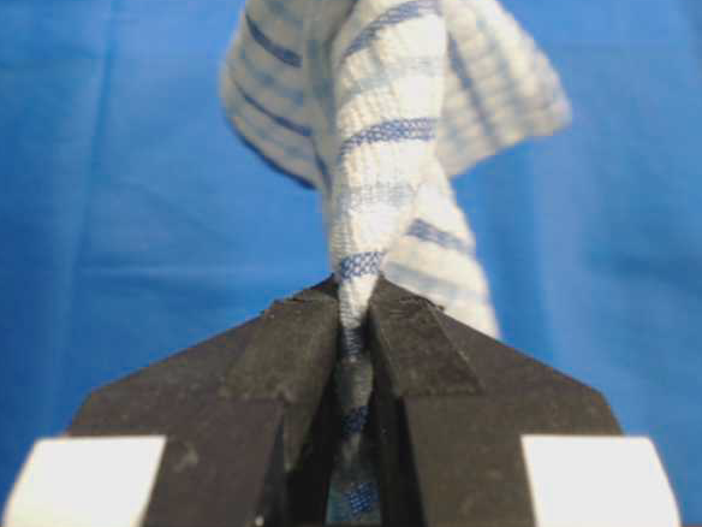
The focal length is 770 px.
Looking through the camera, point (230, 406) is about 9.2 centimetres away.
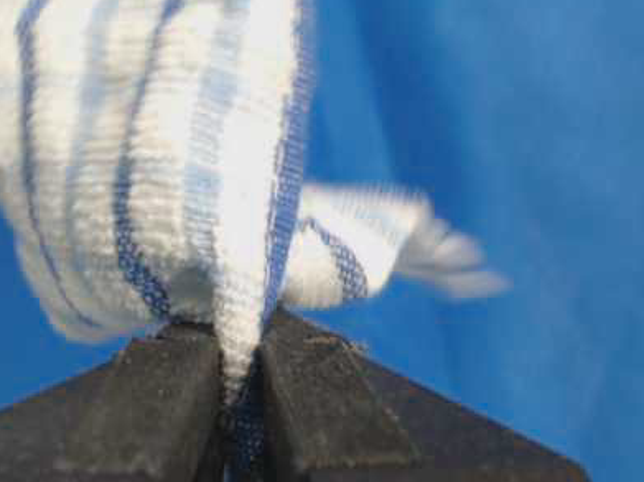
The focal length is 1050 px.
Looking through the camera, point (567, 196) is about 36.5 centimetres away.
